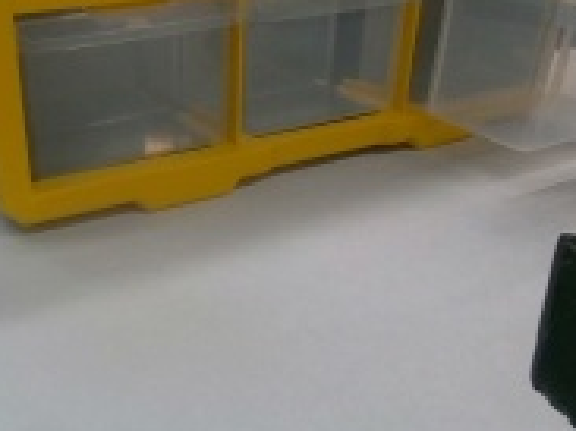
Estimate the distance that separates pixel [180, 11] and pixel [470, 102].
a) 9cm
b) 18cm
b
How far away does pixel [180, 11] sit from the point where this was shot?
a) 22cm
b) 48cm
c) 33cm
c
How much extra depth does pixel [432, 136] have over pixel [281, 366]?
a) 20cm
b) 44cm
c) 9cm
a
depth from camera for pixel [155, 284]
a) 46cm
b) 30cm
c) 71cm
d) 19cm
b
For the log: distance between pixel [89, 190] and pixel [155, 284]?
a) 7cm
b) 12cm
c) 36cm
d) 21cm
a
